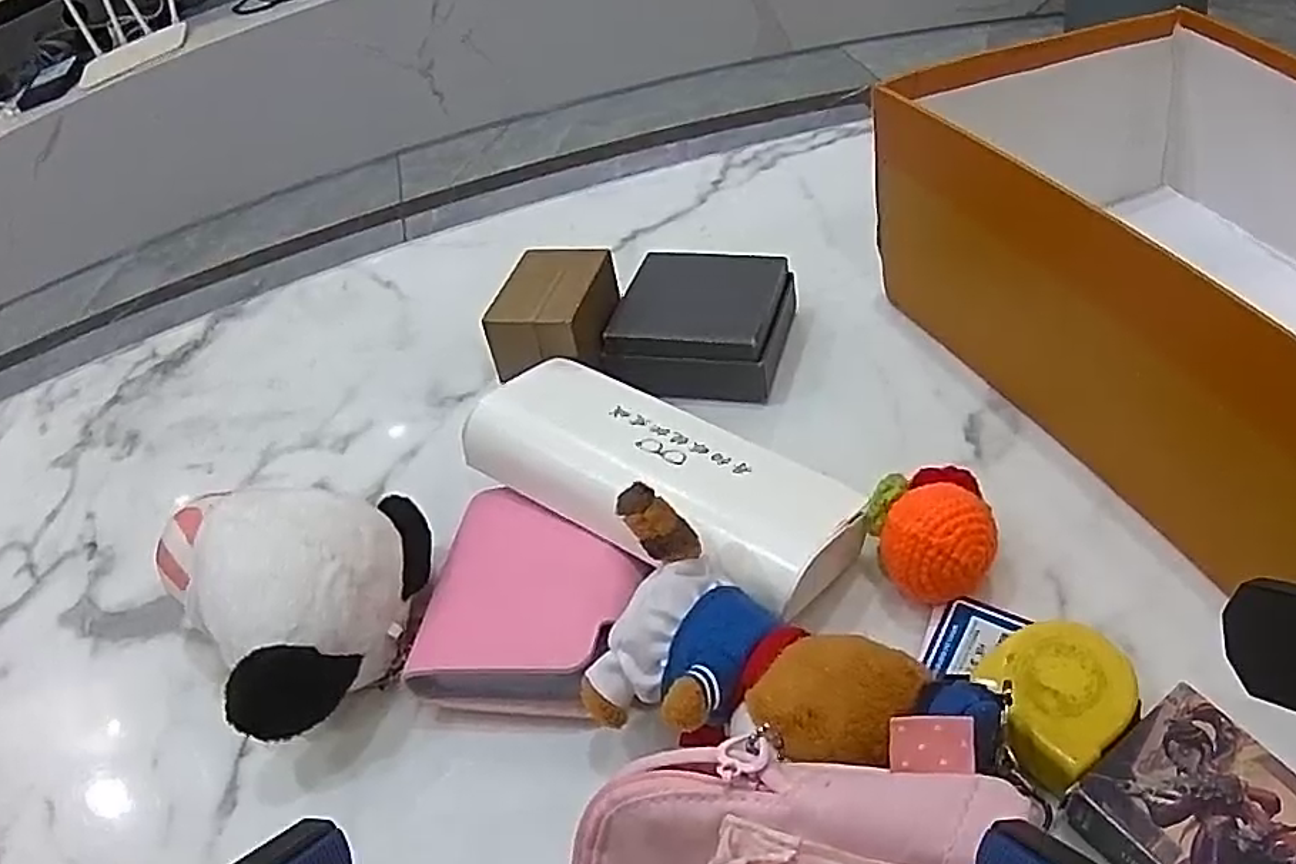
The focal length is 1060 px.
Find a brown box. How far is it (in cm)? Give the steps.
Position in the image: (551, 310)
Edge pixels: (481, 321), (617, 297)
Apparent size = sqrt((617 - 481)**2 + (321 - 297)**2) = 138 px
Actual size ~ 6.0 cm
Distance from the camera = focal length * actual size / apparent size = 1060 * 6.0 / 138 = 46.1 cm
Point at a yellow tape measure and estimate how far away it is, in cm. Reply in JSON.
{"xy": [1068, 697], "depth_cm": 32.2}
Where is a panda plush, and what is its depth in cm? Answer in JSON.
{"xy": [298, 609], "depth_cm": 34.0}
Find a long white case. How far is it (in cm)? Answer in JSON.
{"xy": [676, 474], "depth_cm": 38.0}
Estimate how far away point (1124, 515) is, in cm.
38.6
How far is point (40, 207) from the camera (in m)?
1.53
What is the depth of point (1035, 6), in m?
1.55
